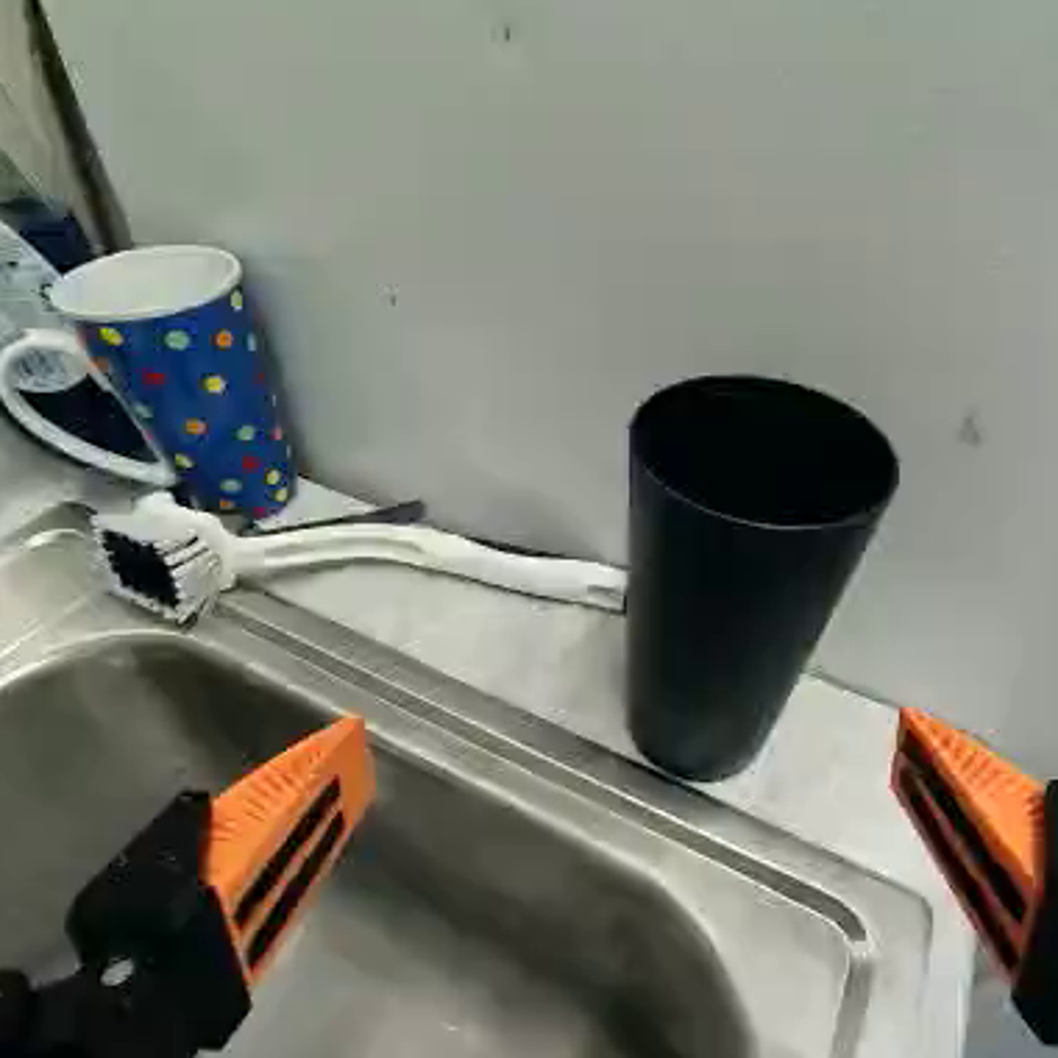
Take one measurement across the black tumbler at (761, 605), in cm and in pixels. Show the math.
True size ≈ 15.9 cm
Endpoints: (759, 748), (765, 381)
Apparent size = √((765 - 759)² + (748 - 381)²) = 367 px
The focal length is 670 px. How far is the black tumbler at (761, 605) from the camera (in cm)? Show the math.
Distance = focal length · true size / apparent size = 670 · 15.9 / 367 = 29.0 cm
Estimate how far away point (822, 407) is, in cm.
24.4
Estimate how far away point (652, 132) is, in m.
0.234
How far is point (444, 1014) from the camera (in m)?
0.420
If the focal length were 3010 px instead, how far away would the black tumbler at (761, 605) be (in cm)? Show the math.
Distance = focal length · true size / apparent size = 3010 · 15.9 / 367 = 130.4 cm
